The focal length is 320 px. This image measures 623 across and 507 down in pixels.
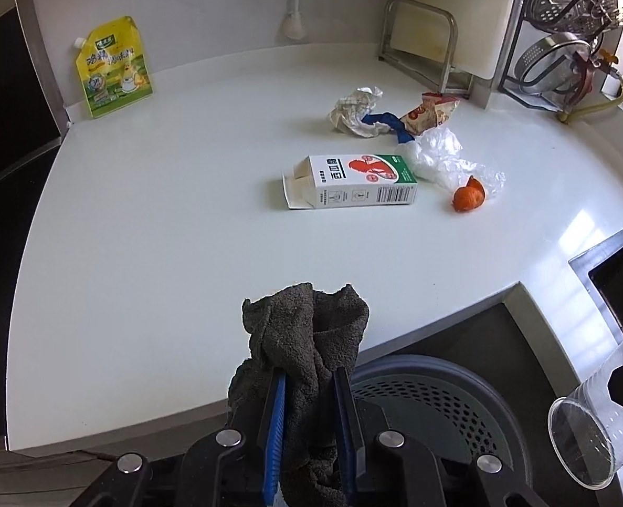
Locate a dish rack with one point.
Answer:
(572, 23)

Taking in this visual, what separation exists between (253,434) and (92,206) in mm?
343

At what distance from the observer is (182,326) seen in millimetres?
220

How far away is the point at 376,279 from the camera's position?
250 millimetres

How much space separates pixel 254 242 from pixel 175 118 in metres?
0.30

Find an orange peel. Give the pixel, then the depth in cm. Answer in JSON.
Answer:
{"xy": [470, 194], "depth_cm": 29.5}

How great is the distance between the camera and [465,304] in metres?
0.24

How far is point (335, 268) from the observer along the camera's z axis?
0.26m

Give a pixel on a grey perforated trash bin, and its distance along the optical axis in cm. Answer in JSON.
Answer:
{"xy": [441, 417], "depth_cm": 32.2}

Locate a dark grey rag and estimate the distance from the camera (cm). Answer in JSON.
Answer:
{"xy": [309, 344], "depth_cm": 11.6}

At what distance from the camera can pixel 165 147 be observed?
1.223 feet

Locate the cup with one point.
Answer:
(618, 411)

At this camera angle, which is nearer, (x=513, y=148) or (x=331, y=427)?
(x=331, y=427)

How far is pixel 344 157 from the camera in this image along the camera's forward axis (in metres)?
0.31

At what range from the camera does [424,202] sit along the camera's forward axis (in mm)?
313

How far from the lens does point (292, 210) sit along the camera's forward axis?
0.30 m

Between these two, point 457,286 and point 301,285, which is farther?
point 457,286

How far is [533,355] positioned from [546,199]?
0.22 meters

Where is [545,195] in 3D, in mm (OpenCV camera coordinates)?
(317, -91, 350)

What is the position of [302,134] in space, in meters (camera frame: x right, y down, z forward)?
(-0.012, -0.150, 0.385)

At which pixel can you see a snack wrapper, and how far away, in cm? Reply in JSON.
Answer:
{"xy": [430, 111], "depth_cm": 33.7}

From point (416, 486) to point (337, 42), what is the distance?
735 mm

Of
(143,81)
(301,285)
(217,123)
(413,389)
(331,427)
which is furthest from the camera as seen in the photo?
(143,81)
